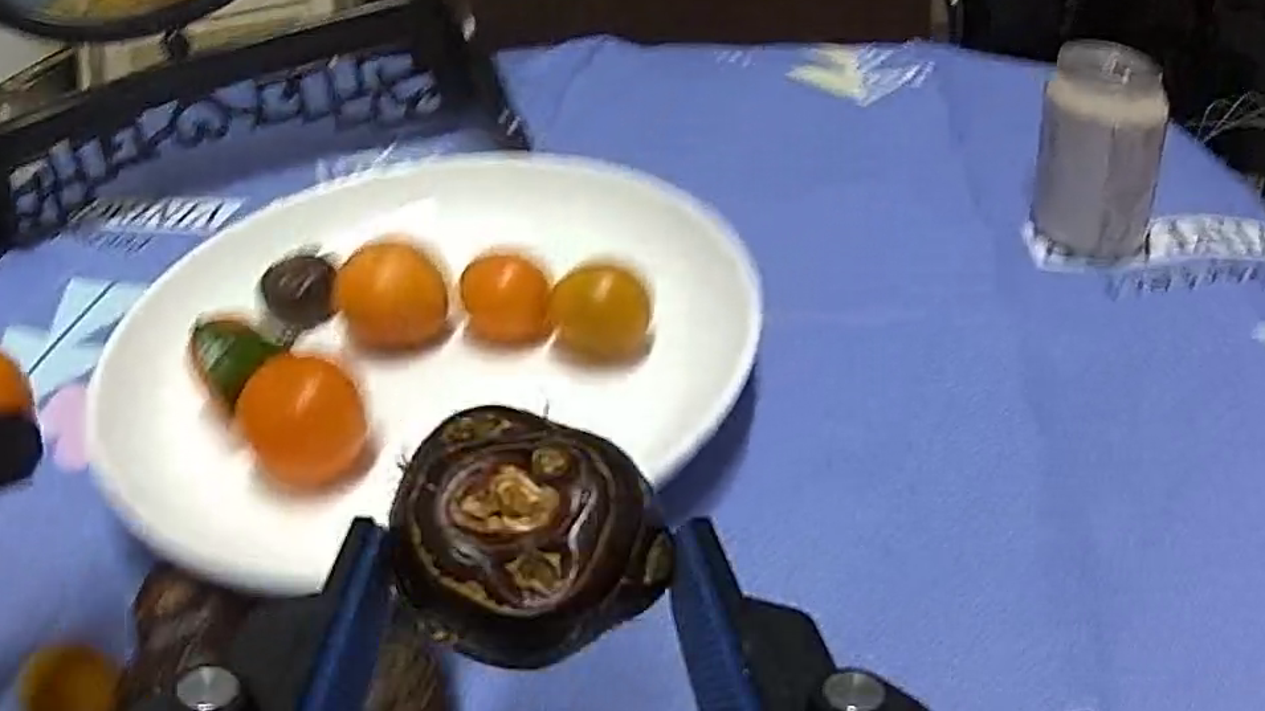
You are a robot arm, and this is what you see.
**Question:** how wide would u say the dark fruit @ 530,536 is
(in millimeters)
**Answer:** 42

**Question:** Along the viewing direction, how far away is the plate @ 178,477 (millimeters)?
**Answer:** 270

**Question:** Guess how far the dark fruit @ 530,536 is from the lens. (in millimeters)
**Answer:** 112

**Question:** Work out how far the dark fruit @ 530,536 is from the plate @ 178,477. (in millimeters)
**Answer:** 203

